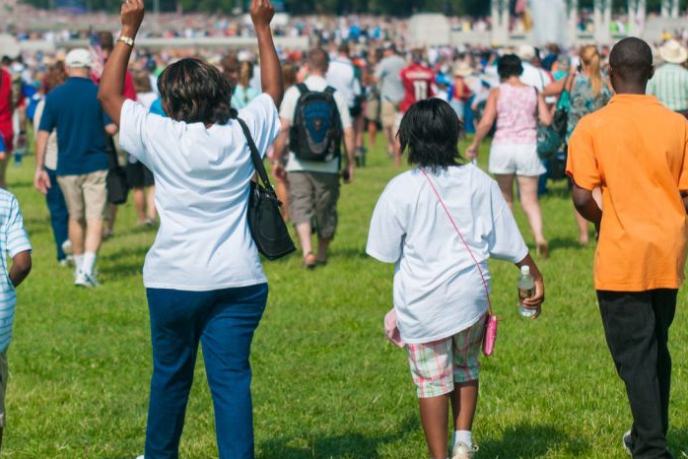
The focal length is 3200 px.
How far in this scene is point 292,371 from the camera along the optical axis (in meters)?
17.8

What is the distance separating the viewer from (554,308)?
68.9 ft

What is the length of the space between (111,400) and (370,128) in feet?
113

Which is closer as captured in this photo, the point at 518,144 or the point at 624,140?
the point at 624,140

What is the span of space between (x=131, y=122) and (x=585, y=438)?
320 cm

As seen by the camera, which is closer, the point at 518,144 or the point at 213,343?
the point at 213,343

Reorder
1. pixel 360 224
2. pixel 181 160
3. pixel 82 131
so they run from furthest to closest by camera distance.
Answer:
1. pixel 360 224
2. pixel 82 131
3. pixel 181 160

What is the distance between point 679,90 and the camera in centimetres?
3052

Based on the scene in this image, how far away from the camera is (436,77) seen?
6134 cm

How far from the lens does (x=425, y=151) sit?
12134 millimetres

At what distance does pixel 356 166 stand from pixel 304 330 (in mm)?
25420

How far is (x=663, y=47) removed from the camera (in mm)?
31407

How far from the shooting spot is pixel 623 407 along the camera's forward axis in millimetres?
15158

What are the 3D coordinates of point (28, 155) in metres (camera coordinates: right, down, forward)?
(-5.48, -1.29, 55.48)

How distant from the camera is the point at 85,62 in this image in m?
23.6

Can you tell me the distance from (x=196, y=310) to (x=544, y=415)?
3.63 meters

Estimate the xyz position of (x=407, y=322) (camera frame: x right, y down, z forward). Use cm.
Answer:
(24, 36, 1222)

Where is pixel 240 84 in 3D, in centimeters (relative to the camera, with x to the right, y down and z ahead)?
(-101, -141, 3102)

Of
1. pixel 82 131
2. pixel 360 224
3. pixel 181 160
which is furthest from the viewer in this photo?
pixel 360 224

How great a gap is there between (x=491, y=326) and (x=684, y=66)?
20.1 m

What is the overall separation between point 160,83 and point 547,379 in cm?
531

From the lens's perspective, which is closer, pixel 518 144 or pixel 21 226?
pixel 21 226

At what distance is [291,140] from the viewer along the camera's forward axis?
24.3 meters
